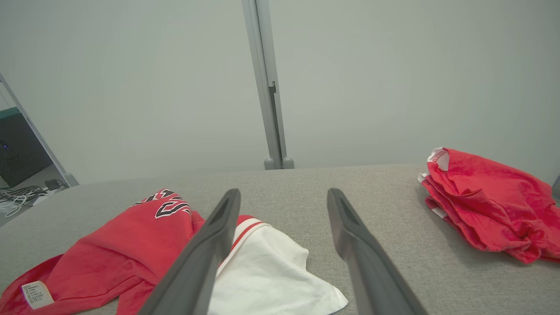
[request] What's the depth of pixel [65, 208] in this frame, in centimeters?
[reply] Seen from the camera, pixel [65, 208] lies at a depth of 45.6cm.
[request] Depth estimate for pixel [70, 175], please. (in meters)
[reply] The distance from the camera to pixel [70, 175] is 1.001m.
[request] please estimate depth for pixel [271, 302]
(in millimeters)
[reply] Relative to the camera, pixel [271, 302] sits at a depth of 205mm.
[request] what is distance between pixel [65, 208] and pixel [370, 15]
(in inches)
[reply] distance from pixel [65, 208] to pixel [370, 15] is roughly 33.7in
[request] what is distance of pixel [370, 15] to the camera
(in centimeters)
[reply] In this image, the depth of pixel [370, 15] is roughly 54.4cm.
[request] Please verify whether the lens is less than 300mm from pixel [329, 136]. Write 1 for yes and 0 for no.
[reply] 0
